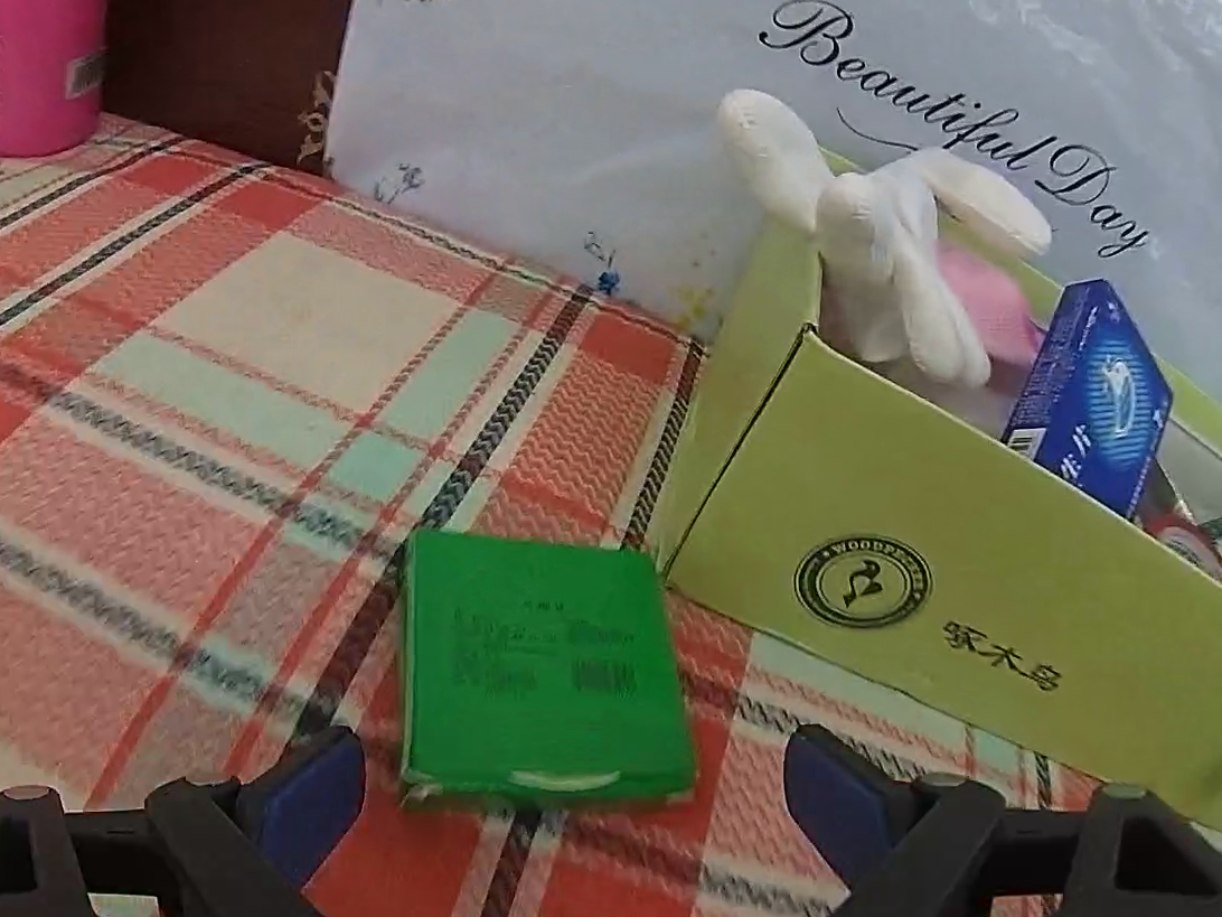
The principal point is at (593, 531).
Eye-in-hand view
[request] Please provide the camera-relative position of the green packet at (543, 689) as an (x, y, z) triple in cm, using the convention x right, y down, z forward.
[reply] (-0.6, 3.3, 17.4)
